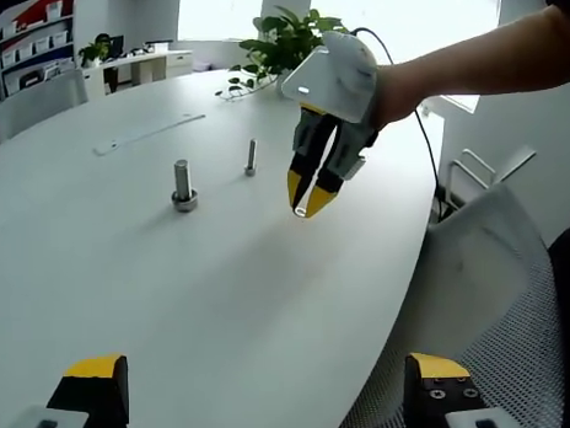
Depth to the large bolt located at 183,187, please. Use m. 0.305 m
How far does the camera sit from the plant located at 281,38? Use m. 0.748 m
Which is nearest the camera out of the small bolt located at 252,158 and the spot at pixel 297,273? The spot at pixel 297,273
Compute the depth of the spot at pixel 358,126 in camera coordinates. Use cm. 23.6 cm
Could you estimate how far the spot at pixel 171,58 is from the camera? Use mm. 2692 mm
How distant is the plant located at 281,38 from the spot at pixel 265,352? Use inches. 35.8 in
